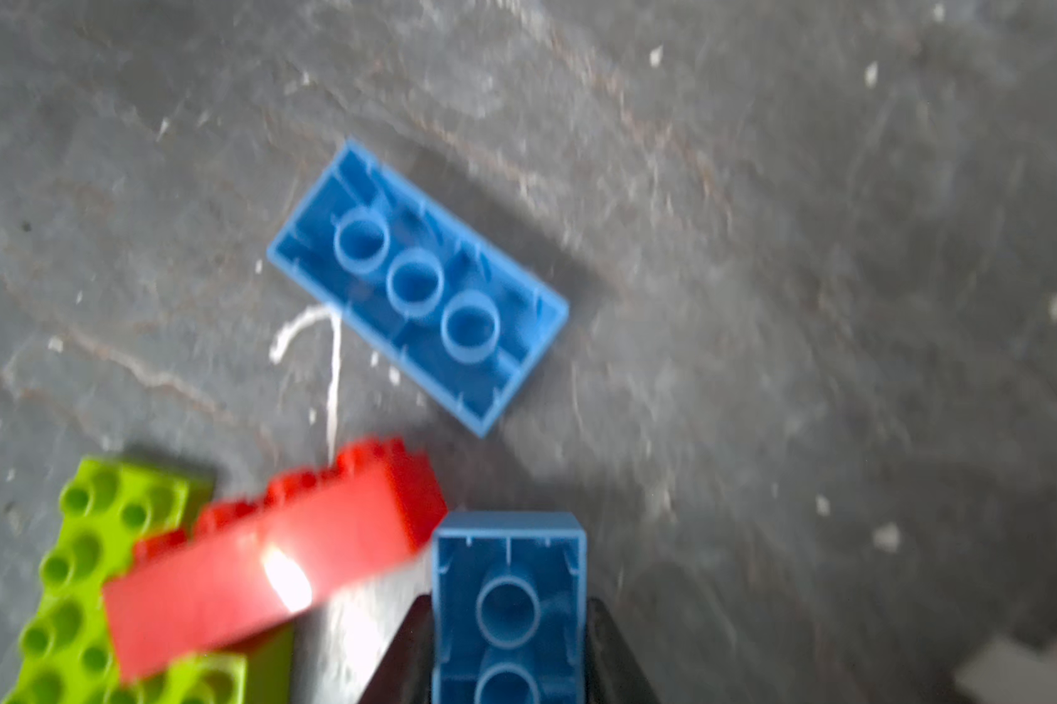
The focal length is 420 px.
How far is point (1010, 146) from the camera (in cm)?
11.0
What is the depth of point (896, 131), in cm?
11.2
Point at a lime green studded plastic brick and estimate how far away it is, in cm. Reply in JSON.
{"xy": [214, 703], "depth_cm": 9.0}
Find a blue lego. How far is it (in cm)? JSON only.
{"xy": [419, 283], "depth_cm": 10.1}
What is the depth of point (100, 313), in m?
0.125
